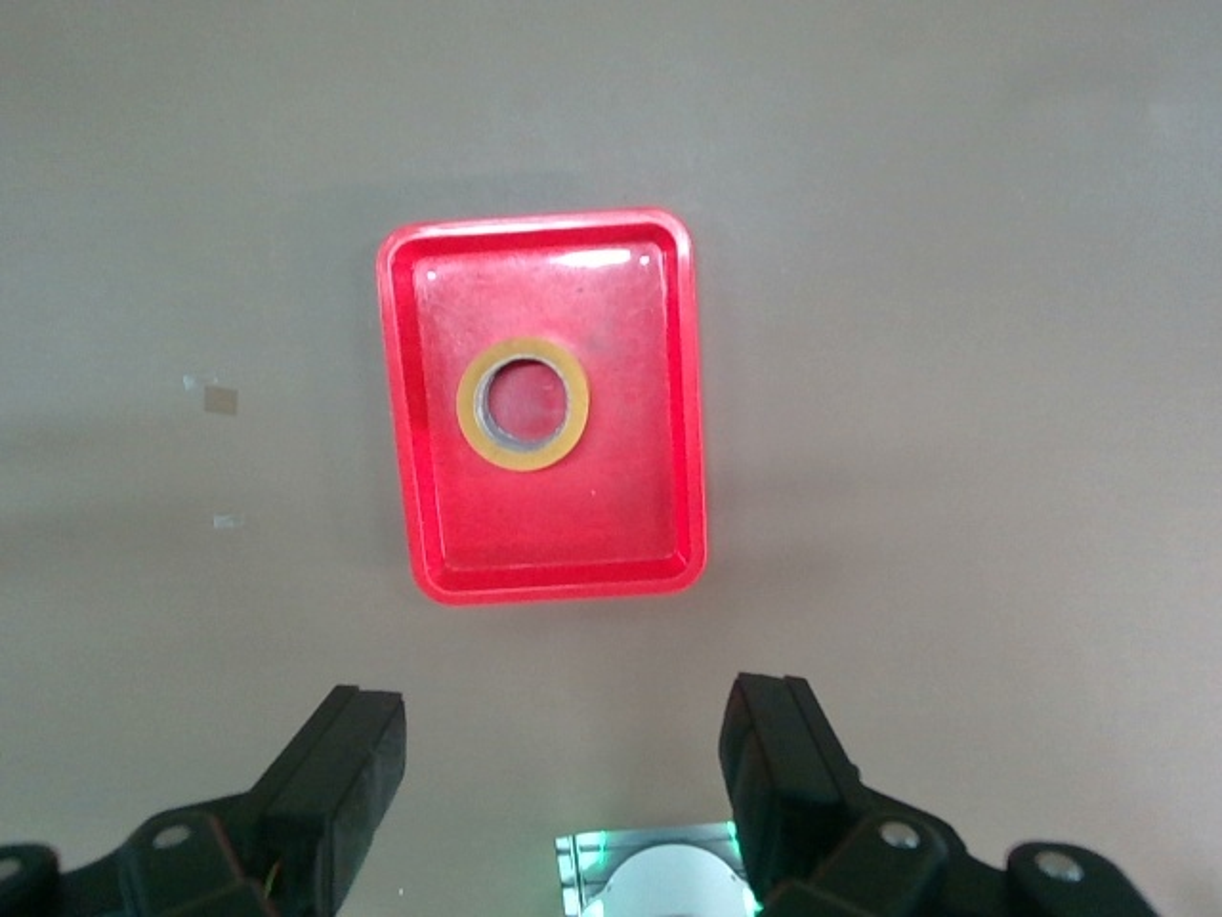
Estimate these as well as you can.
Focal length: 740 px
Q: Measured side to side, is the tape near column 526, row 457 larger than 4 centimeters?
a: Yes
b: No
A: a
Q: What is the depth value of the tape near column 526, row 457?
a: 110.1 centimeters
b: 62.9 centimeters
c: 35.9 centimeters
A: b
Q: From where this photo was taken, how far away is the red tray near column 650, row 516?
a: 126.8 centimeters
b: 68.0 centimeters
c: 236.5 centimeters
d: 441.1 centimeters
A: b
